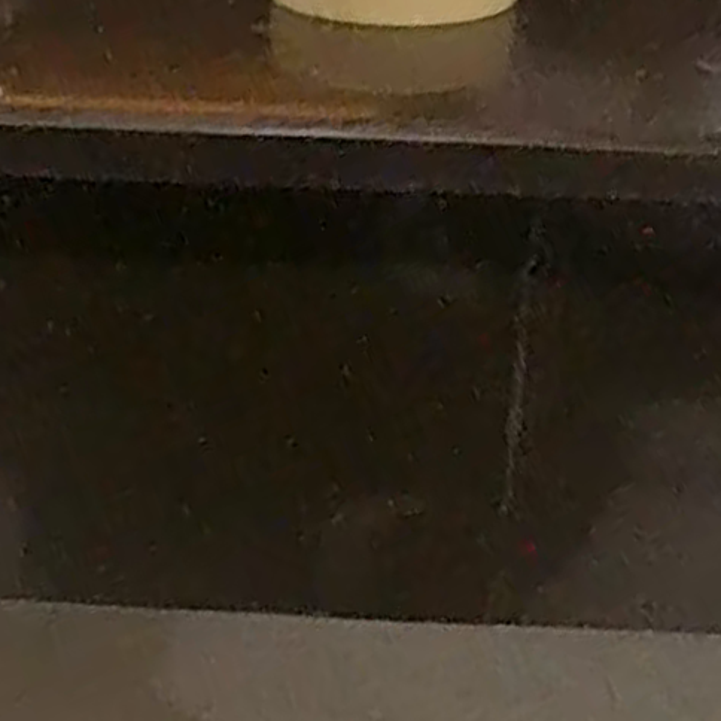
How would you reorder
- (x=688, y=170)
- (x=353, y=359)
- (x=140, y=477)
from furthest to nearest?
(x=140, y=477) → (x=353, y=359) → (x=688, y=170)

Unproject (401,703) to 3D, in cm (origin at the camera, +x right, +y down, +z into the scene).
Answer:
(4.1, 33.4, 105.5)

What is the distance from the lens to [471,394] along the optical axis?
341mm

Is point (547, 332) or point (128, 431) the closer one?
point (547, 332)

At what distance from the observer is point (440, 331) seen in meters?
0.33

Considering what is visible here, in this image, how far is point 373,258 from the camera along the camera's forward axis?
1.018 feet

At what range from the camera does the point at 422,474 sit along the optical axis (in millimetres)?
366

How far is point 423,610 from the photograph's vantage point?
39.2 cm

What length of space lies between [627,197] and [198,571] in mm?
213

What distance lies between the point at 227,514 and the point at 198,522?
0.01 m

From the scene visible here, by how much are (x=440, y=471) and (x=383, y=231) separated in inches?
3.95

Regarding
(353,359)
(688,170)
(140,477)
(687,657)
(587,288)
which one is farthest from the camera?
(687,657)

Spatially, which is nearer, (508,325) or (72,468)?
(508,325)

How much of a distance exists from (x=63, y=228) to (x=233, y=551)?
0.14 meters

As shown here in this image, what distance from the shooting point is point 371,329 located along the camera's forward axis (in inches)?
13.13

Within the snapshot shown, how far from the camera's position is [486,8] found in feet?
1.17

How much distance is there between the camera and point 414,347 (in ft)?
1.09

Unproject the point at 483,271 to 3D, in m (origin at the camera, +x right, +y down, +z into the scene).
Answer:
(0.036, -0.026, 0.306)

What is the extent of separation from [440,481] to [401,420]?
0.093 ft

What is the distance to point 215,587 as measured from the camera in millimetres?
399

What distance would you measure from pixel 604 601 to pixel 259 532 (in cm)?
12.8

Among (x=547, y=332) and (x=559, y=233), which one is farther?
(x=547, y=332)

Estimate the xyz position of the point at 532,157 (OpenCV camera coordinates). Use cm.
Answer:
(4.6, -5.4, 27.3)
